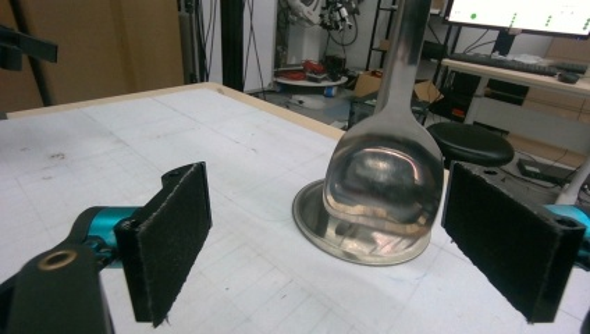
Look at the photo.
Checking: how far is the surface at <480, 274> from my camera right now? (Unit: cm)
approximately 26.5 centimeters

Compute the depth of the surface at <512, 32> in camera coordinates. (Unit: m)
approximately 1.335 meters

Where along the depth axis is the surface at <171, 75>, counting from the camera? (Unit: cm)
approximately 198.4 centimeters

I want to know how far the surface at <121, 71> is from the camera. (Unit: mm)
approximately 1741 millimeters

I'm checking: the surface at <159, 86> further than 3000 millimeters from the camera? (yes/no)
no

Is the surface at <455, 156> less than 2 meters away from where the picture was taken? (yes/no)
yes

